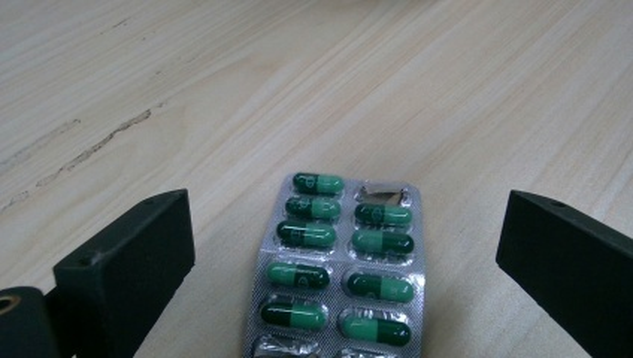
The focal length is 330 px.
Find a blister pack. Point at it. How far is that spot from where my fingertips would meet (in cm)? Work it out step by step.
Where the fingertips would meet: at (344, 200), depth ~ 11.4 cm
Blister pack: at (336, 306), depth ~ 11.2 cm
Forward = object depth - fingertip depth = 11.2 - 11.4 = -0.2 cm
Right of the fingertips ~ -0.3 cm
Down from the fingertips ~ 3.7 cm
Total distance = sqrt(forward**2 + right**2 + down**2) = sqrt((-0.2)**2 + (-0.3)**2 + 3.7**2) = 3.7 cm
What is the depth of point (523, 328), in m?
0.112
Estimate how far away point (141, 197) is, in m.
0.146
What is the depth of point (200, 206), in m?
0.142
